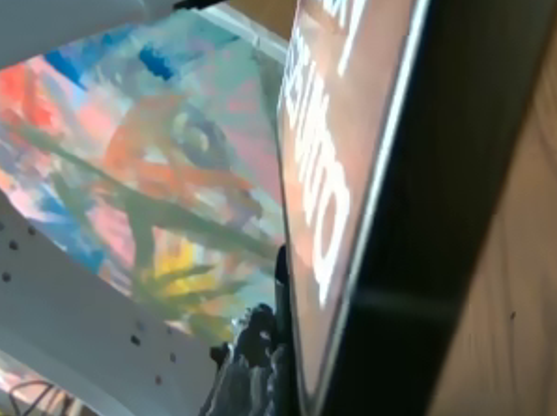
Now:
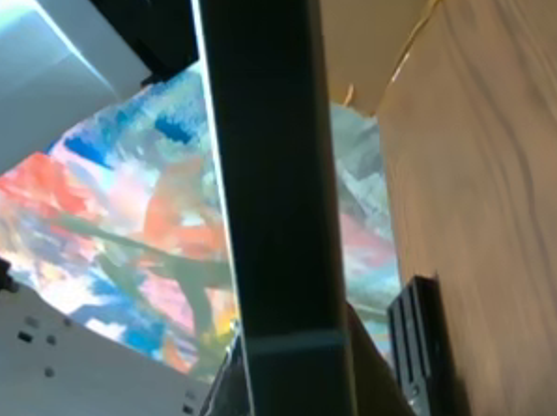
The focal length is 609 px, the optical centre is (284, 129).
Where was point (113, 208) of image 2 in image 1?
[77, 128]
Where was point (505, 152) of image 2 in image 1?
hidden
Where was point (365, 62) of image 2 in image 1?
hidden
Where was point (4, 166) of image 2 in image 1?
[11, 58]
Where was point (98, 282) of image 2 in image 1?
[47, 199]
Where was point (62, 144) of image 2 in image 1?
[44, 54]
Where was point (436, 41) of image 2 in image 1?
hidden
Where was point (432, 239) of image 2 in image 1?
hidden
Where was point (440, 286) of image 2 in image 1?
hidden
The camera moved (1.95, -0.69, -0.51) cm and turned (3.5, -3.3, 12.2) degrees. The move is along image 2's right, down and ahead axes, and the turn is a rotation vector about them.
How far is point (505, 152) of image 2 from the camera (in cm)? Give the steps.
Match in image 1: hidden, so can't triangulate
Depth ~ 52.0 cm
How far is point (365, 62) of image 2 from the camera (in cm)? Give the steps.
Match in image 1: hidden, so can't triangulate
Depth ~ 85.0 cm
